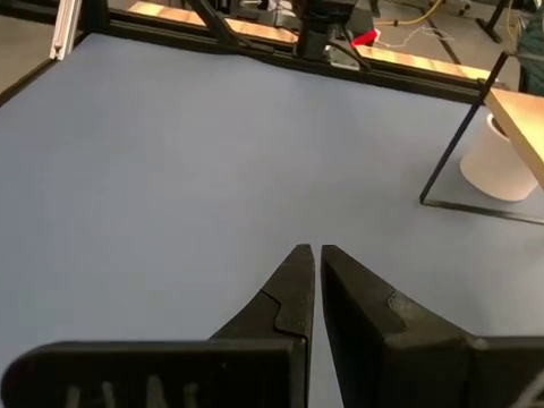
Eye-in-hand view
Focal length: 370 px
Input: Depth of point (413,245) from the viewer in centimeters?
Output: 37.4 cm
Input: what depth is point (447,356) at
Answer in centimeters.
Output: 4.1 cm
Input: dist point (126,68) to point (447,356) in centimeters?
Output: 60.4 cm
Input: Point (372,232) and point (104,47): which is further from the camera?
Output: point (104,47)
